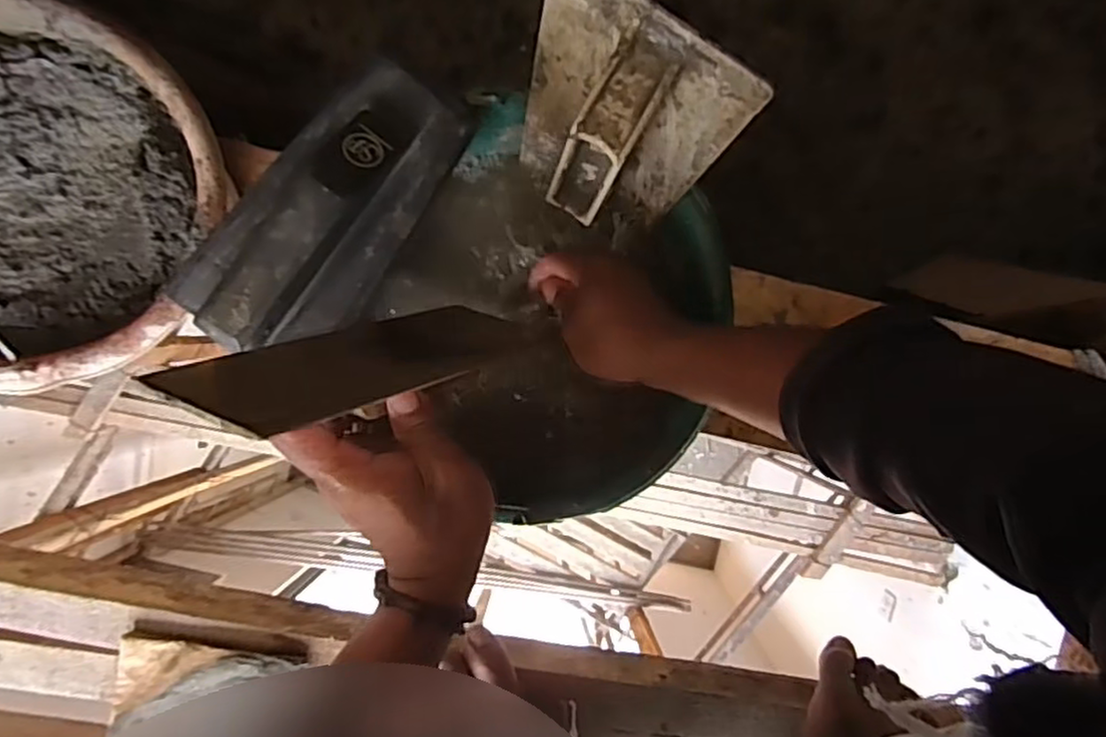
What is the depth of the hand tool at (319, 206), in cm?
39.0
